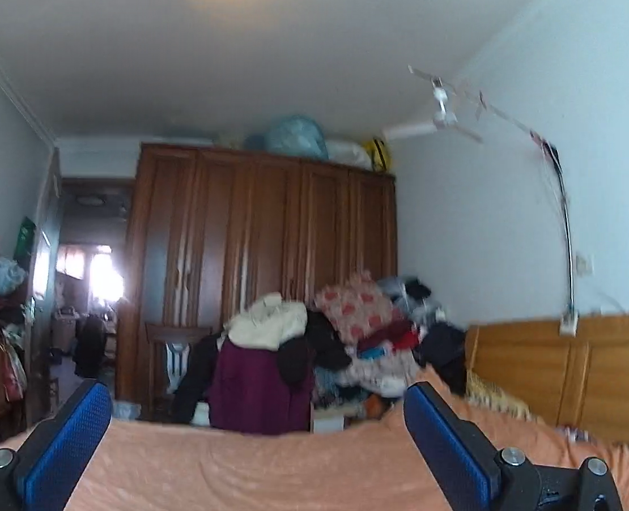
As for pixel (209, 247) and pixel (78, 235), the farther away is pixel (78, 235).
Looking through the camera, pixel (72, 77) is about 1.73 m away.
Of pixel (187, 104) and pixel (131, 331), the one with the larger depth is pixel (187, 104).
